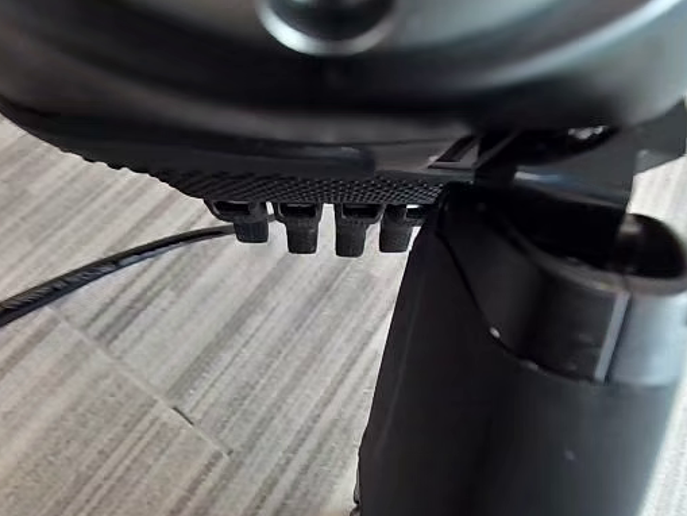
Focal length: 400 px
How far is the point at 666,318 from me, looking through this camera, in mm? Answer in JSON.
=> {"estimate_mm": 46}
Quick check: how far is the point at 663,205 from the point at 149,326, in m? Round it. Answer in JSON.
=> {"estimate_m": 0.90}
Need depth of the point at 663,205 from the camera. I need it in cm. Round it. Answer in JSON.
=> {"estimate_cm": 75}
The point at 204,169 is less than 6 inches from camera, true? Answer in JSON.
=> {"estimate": true}
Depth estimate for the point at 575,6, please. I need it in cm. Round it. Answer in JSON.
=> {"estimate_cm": 4}
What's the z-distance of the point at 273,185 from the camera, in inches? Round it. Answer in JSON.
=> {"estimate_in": 3}
